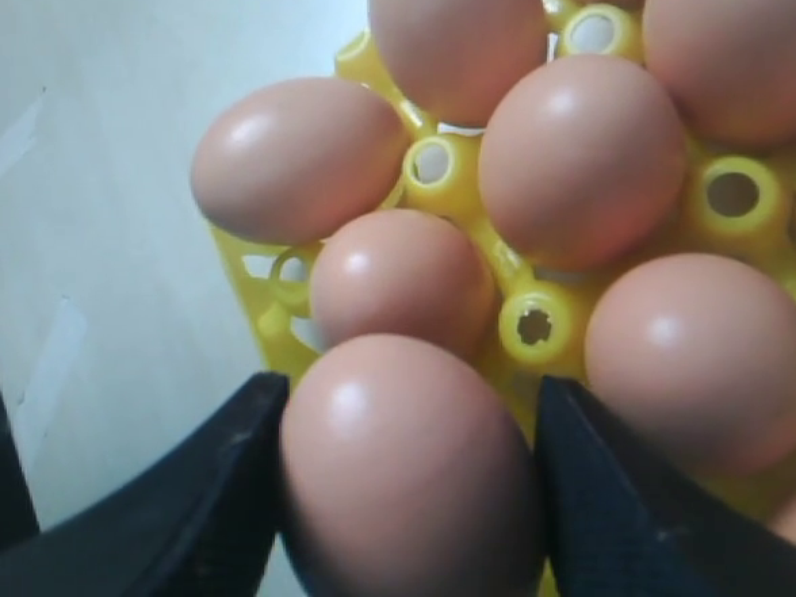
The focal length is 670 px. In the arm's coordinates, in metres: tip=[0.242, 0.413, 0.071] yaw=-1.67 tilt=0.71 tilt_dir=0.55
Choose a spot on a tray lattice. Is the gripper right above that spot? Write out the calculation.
Tray lattice: at (538, 325)
Spot straight below the gripper: (417, 421)
Error right in the picture ≈ 0.013 m
Error up in the picture ≈ 0.018 m
Picture right, in the arm's axes = (cos(yaw), sin(yaw)) = (cos(-1.67), sin(-1.67)) = (-0.099, -0.995)
Picture up, in the arm's axes = (-sin(yaw), cos(yaw)) = (0.995, -0.099)
Move = error right × picture right + error up × picture up = 0.013 × (-0.099, -0.995) + 0.018 × (0.995, -0.099) = (0.017, -0.015) m
Target = tip + move = (0.242, 0.413) + (0.017, -0.015) = (0.259, 0.398) m
Length of the move = √(0.017² + (-0.015)²) = 0.023 m
Lined up (within 0.02 m)? 0.023 ≥ 0.02, so no
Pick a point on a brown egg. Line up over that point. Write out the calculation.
Brown egg: at (408, 474)
Spot straight below the gripper: (417, 421)
Error right in the picture ≈ 0.012 m
Error up in the picture ≈ -0.005 m
Picture right, in the arm's axes = (cos(yaw), sin(yaw)) = (cos(-1.67), sin(-1.67)) = (-0.099, -0.995)
Picture up, in the arm's axes = (-sin(yaw), cos(yaw)) = (0.995, -0.099)
Move = error right × picture right + error up × picture up = 0.012 × (-0.099, -0.995) + (-0.005) × (0.995, -0.099) = (-0.006, -0.011) m
Target = tip + move = (0.242, 0.413) + (-0.006, -0.011) = (0.236, 0.402) m
Length of the move = √((-0.006)² + (-0.011)²) = 0.013 m
Lined up before moving (within 0.02 m)? 0.013 < 0.02, so yes
